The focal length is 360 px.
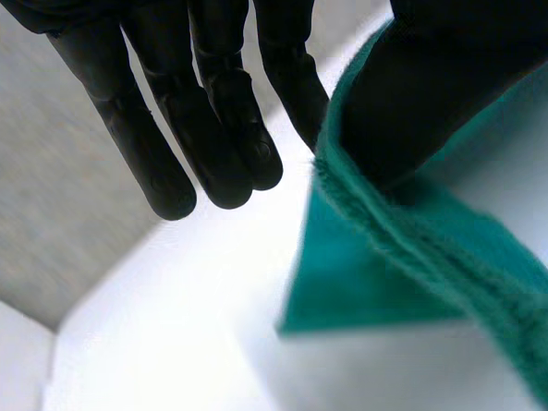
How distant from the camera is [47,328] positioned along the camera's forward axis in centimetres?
66.0

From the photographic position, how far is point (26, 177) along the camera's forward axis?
23.68 inches

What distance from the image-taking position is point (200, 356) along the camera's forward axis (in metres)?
0.361

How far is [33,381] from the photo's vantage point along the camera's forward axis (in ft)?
1.733

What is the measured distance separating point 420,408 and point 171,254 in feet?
1.442

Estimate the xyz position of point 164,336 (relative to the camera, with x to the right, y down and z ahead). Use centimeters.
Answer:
(-12.9, 15.5, 42.5)

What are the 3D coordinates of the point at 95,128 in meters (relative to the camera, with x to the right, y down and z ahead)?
(-0.314, -0.135, 0.632)

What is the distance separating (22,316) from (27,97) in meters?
0.379

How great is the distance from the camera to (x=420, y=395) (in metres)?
0.229

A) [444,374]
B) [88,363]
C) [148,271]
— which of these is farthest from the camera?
[148,271]

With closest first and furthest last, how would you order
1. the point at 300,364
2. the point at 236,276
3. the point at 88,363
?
the point at 300,364 < the point at 236,276 < the point at 88,363

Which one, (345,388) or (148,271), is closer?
(345,388)

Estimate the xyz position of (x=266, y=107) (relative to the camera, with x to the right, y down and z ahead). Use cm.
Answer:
(-1.6, -20.7, 76.8)

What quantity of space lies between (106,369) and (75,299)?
0.940 ft

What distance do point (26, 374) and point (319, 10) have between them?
2.794 feet

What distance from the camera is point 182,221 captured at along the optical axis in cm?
65.2

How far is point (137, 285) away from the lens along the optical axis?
0.574 m

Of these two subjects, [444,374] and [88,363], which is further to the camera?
[88,363]

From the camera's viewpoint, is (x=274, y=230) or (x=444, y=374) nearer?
(x=444, y=374)

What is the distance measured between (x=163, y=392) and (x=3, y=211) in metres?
0.456

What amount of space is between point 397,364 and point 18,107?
652 millimetres

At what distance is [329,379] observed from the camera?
268 millimetres

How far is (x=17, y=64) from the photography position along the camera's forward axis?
561 millimetres
